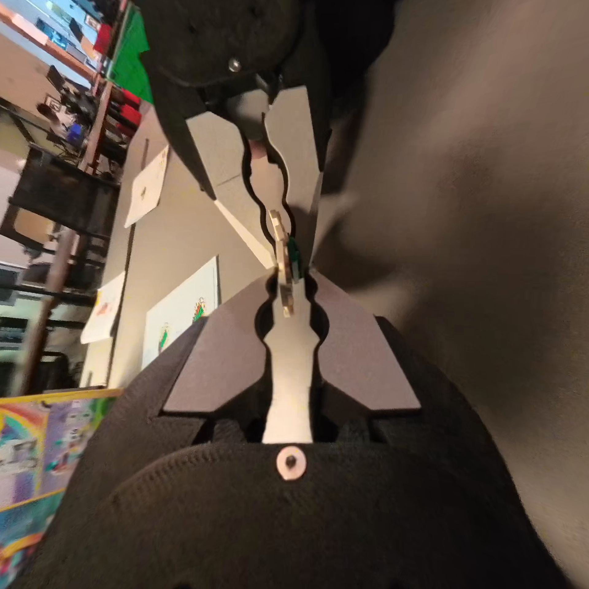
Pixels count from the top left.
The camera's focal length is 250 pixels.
Does the table at column 478, row 223 lie farther from the camera than the point at column 587, row 307? Reply YES or NO. Answer: YES
What's the z-distance of the tan round lego plate at column 284, row 271 from the camera? Roughly is fine. Answer: 12 centimetres
Would you say the point at column 163, row 101 sits under 20 centimetres away from the camera? Reply YES or NO. Answer: YES
How far does the camera sit from the point at column 65, row 89? Roughly is fine. Answer: 243 centimetres
Range to the point at column 79, row 204? Roughly is fine. Answer: 174 centimetres
What depth does the camera see the point at column 291, row 250 at? Roughly is fine. Answer: 13 centimetres
Find the distance between the point at column 446, row 347 and the camera. Roughly is fine. Answer: 12 centimetres
